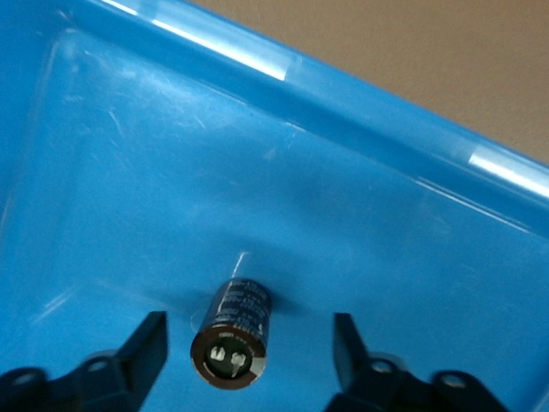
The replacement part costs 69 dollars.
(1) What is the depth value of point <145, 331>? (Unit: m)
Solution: Its depth is about 0.135 m.
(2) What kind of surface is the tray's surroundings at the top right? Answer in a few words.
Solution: A plain brown surface
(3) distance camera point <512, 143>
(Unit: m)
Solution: Maybe 0.158 m.
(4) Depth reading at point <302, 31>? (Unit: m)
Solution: That's 0.152 m.
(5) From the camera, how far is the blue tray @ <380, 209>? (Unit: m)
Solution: I'd say 0.167 m.
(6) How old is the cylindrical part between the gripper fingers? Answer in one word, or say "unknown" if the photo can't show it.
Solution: Unknown
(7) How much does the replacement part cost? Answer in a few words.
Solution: 69 dollars
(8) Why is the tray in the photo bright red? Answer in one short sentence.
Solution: The tray is blue, not red.
